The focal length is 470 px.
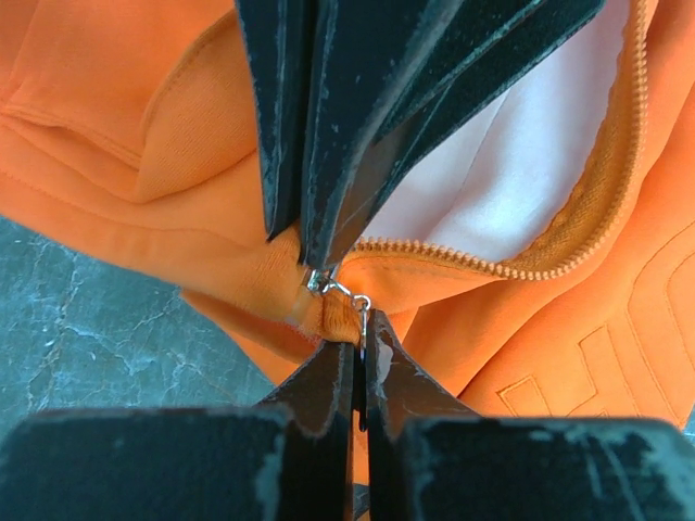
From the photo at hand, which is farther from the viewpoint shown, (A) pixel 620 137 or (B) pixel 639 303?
(B) pixel 639 303

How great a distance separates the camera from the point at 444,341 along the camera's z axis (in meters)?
0.180

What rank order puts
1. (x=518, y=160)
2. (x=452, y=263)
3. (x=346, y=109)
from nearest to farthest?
(x=346, y=109) < (x=452, y=263) < (x=518, y=160)

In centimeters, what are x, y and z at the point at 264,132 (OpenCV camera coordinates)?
(-1.4, -2.1, 7.8)

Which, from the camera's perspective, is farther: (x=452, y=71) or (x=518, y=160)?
(x=518, y=160)

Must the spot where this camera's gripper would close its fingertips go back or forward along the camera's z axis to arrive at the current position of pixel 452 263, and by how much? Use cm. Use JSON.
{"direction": "back", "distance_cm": 2.8}

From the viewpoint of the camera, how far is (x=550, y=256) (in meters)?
0.135

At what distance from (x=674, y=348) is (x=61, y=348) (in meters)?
0.286

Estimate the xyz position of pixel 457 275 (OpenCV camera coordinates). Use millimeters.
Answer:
(30, 4, 125)

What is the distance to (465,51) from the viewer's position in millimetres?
72

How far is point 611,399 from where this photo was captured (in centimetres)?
19.9

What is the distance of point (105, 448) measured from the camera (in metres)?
0.033

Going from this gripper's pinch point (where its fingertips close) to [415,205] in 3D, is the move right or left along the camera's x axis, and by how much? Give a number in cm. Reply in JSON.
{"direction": "right", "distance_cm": 1.9}

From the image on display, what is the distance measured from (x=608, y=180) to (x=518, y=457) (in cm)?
12.9

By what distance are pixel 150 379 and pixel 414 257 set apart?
0.551 ft

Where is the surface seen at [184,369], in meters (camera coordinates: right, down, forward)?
(-0.079, 0.053, 0.230)

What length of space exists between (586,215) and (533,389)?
8.4 cm

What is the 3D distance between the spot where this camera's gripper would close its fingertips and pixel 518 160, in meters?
0.072

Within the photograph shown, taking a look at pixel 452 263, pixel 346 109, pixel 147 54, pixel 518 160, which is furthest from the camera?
pixel 147 54

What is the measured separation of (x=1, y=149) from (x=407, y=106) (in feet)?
0.549

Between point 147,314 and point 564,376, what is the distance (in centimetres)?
19.2

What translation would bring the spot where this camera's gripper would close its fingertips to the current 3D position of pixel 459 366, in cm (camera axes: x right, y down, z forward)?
(3.9, 2.2, 2.9)

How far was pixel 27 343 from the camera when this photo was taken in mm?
232

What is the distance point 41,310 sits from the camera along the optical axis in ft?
0.757

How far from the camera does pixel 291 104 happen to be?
7.1 cm

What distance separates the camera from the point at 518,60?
8.9 cm

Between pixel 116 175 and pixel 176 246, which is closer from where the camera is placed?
pixel 176 246
